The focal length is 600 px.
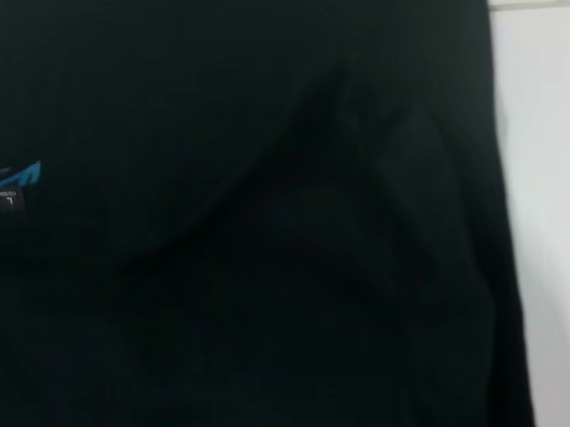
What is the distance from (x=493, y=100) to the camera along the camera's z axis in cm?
27.6

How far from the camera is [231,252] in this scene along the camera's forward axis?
28.8cm

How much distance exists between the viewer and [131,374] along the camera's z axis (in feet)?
0.912

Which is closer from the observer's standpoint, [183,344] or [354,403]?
[354,403]

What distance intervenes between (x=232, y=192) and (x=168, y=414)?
10.8 centimetres

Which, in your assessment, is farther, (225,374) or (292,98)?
(292,98)

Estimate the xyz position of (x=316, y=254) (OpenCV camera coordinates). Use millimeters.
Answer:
(14, 19, 272)

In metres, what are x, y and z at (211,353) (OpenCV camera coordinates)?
(-0.032, 0.062, 0.269)

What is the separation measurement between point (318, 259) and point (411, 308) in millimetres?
48

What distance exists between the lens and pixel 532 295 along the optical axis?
0.233 metres

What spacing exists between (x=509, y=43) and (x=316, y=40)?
9.9 cm

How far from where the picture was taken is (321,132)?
0.301m

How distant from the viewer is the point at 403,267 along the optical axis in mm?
256

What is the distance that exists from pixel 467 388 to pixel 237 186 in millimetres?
144

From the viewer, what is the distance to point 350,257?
266 mm

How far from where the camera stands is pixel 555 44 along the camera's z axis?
0.279 meters
